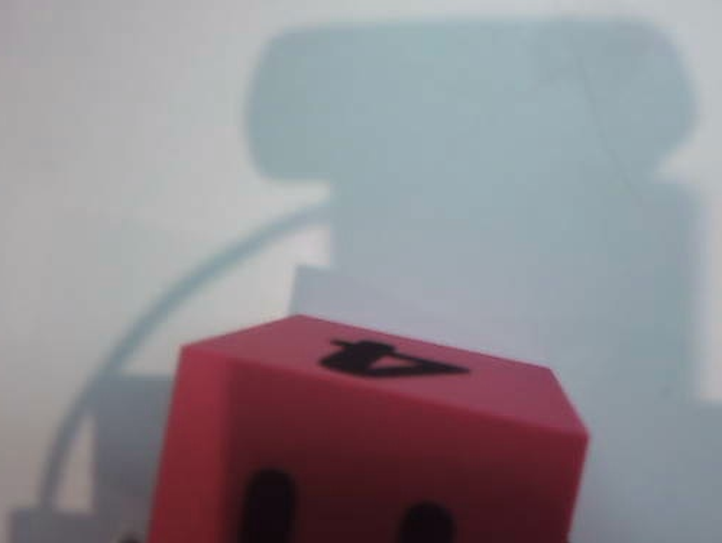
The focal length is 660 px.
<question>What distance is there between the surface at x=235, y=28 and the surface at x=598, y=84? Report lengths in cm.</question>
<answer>7.2</answer>
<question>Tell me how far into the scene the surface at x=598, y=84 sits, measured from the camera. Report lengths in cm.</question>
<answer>12.2</answer>
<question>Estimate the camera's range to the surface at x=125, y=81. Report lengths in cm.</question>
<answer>14.1</answer>
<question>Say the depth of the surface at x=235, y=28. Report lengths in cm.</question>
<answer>13.6</answer>
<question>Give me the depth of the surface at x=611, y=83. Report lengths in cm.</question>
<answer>12.2</answer>
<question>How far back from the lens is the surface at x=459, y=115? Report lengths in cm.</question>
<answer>12.7</answer>
